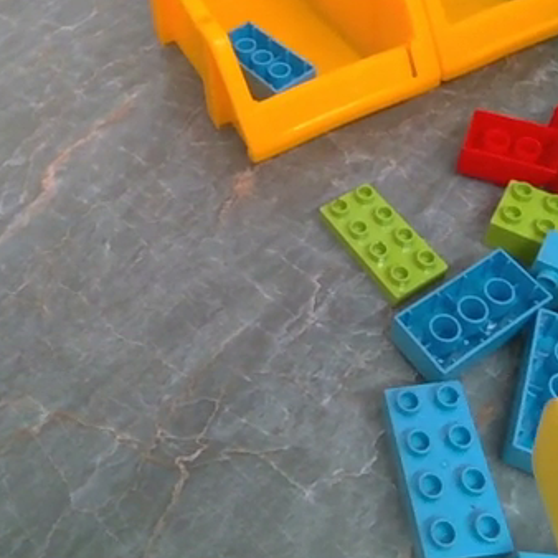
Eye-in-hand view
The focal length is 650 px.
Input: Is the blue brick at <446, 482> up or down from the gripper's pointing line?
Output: down
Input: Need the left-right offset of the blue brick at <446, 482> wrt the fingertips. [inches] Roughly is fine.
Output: 3 in right
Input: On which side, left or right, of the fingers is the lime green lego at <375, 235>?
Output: right
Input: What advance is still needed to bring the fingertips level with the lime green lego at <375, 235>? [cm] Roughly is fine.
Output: 21 cm
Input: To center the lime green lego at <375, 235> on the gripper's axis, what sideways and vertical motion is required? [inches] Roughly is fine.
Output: 3 in right, 4 in down
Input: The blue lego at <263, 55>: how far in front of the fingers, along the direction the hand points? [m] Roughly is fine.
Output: 0.32 m
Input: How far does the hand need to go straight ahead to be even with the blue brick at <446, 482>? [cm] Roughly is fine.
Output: 10 cm
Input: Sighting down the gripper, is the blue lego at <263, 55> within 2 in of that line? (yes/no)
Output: yes
